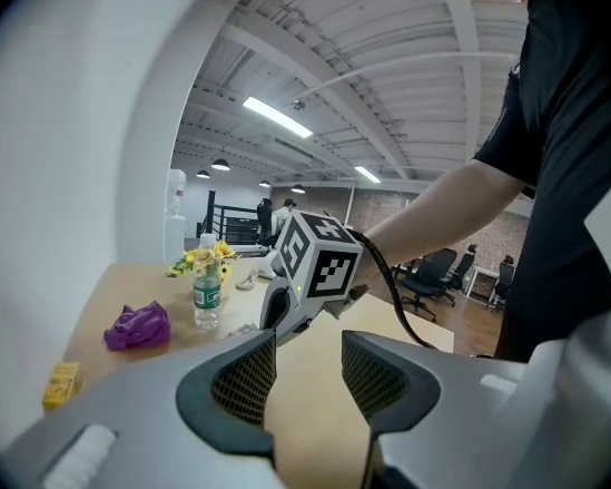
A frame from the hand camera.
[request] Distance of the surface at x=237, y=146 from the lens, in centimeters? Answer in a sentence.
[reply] The surface at x=237, y=146 sits about 425 cm away.
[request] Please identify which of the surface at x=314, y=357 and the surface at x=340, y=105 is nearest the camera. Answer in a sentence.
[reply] The nearer one is the surface at x=314, y=357.
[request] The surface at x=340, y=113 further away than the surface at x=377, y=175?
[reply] No
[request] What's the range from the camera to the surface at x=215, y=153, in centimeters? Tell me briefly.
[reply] 482 cm or so.
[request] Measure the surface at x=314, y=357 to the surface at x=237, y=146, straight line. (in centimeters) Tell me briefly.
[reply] Straight line: 533 cm.
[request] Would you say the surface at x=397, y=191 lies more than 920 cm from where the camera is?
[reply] No
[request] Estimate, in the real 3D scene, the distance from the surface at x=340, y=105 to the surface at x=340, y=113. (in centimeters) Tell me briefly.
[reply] Estimated: 76 cm.
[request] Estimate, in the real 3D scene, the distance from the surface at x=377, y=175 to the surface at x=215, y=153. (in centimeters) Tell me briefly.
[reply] Roughly 520 cm.
